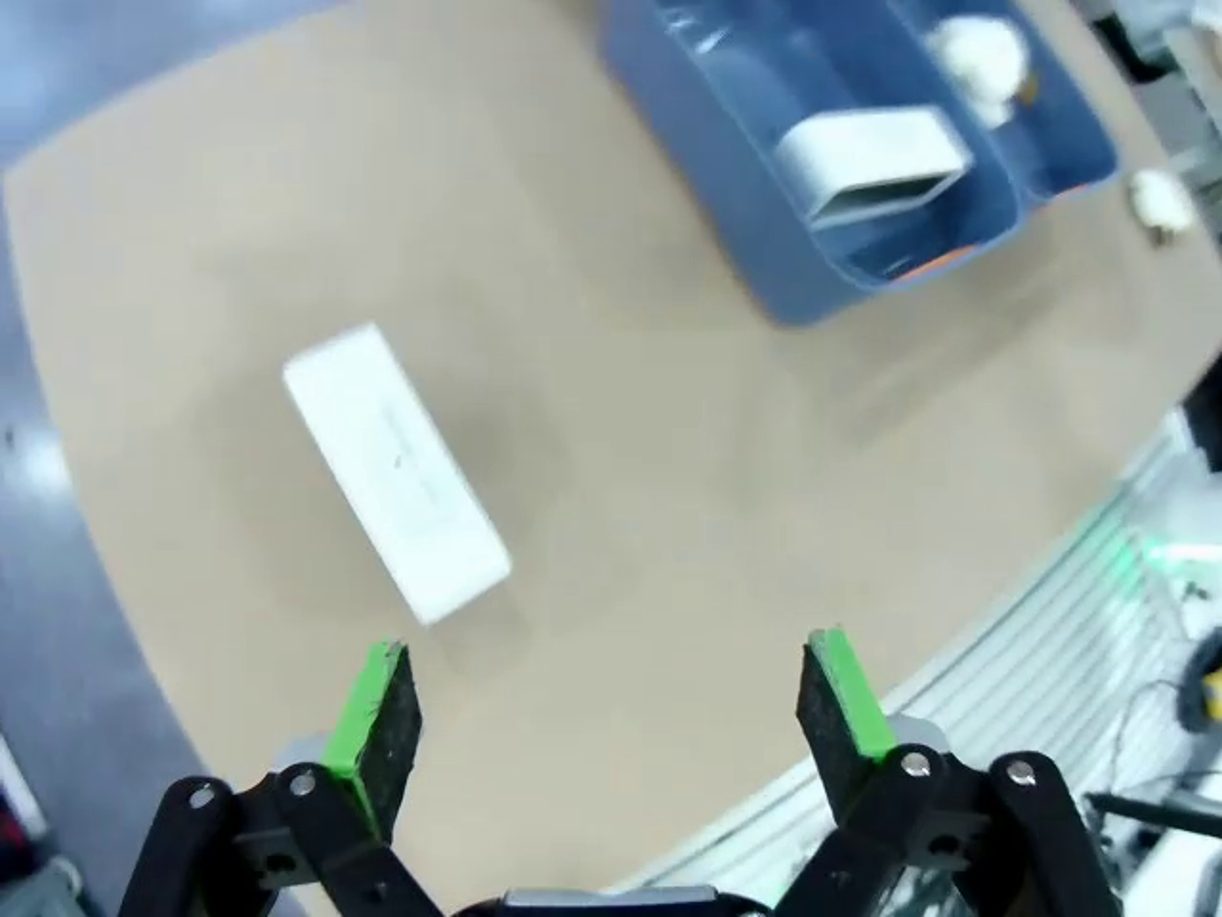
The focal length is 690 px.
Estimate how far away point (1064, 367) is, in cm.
49.9
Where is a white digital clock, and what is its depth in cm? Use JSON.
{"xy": [398, 472], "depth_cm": 28.8}
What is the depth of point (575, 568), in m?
0.374
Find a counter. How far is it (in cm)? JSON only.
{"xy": [631, 497], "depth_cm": 38.7}
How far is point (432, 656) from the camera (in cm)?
34.8
